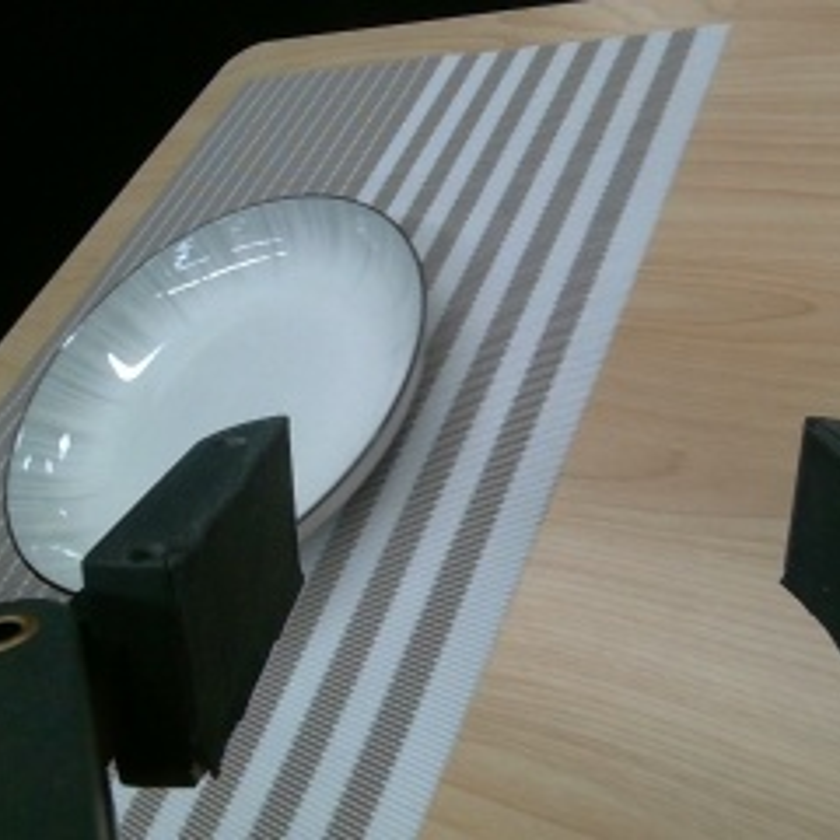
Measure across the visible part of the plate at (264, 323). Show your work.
Real size ≈ 16.8 cm
Edges: (15, 434), (420, 334)
Apparent size = √((420 - 15)² + (434 - 334)²) = 417 px
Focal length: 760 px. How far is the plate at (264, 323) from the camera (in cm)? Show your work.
Distance from the camera = focal length × real size / apparent size = 760 × 16.8 / 417 = 30.6 cm
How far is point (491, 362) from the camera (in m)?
0.274
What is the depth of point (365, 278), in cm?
31.4
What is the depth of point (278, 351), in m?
0.321
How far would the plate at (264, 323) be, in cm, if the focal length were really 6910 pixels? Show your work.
Distance from the camera = focal length × real size / apparent size = 6910 × 16.8 / 417 = 278.4 cm
